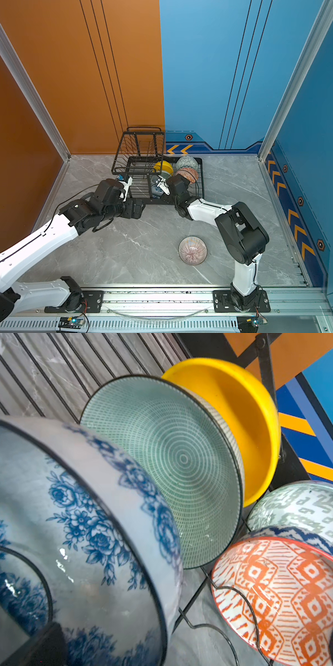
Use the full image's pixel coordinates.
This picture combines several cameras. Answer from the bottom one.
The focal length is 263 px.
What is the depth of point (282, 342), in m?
0.341
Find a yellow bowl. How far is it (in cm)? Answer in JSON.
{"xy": [241, 422], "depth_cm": 19.4}
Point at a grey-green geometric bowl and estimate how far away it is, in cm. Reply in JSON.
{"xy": [322, 519], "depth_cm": 27.7}
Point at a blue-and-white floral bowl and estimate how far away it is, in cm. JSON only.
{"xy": [55, 543], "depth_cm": 15.4}
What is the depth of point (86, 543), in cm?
15.6
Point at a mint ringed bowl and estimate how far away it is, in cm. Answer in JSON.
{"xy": [173, 466], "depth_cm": 19.7}
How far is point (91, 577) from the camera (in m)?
0.155
